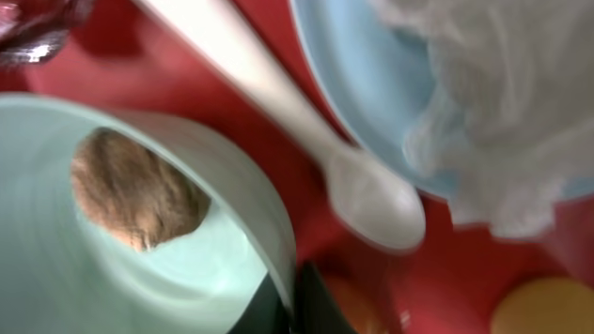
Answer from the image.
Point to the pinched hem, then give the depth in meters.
The camera can't see the pinched hem from here.
